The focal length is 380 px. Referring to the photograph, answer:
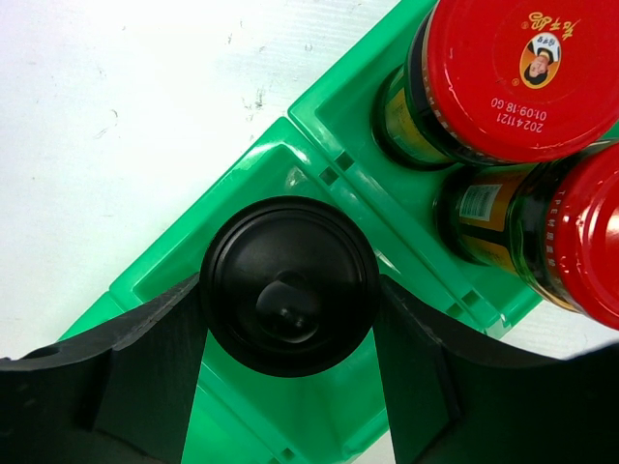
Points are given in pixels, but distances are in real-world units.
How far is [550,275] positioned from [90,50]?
0.937 ft

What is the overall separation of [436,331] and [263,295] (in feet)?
0.14

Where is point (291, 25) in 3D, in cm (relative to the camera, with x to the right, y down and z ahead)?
(-0.9, -13.5, 23.8)

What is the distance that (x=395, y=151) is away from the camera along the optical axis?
0.701 ft

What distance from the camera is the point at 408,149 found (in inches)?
7.56

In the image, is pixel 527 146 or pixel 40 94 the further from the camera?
pixel 40 94

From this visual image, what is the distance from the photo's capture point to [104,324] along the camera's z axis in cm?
9.4

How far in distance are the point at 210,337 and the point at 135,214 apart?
0.11 m

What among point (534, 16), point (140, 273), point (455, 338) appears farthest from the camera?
point (140, 273)

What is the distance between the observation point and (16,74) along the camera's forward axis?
0.809 ft

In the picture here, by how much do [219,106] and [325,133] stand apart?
0.11 metres

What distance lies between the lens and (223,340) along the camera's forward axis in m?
0.12

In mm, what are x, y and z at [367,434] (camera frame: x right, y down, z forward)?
(37, 118, 226)

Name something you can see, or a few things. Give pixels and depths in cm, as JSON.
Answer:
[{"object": "green tray", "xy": [319, 405], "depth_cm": 24.9}, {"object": "black-capped jar", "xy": [287, 280], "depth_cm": 10.0}]

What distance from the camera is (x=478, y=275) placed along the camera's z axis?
241 millimetres

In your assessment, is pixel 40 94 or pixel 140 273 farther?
pixel 40 94

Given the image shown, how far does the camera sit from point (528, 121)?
0.11 m

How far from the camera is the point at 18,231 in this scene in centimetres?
26.0
